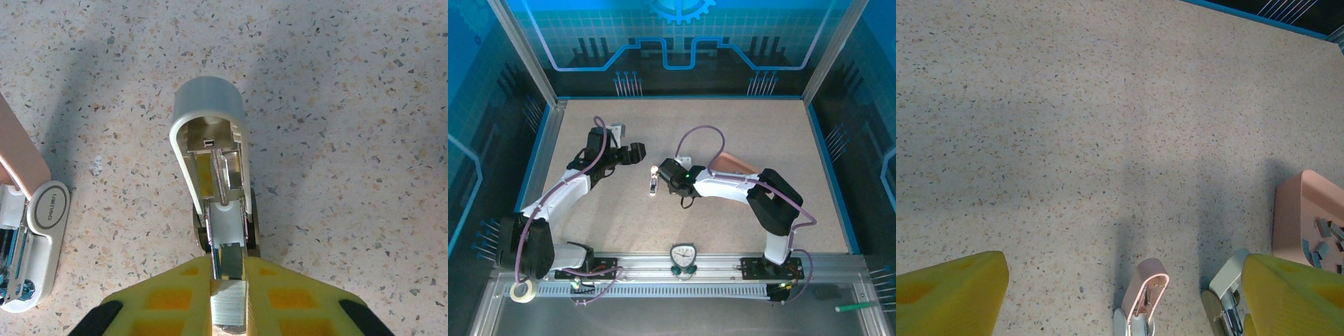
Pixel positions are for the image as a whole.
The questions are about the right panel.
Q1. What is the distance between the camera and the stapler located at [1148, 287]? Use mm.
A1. 202

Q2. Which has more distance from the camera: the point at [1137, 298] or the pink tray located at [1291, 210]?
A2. pink tray located at [1291, 210]

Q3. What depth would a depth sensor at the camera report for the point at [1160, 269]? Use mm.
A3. 200

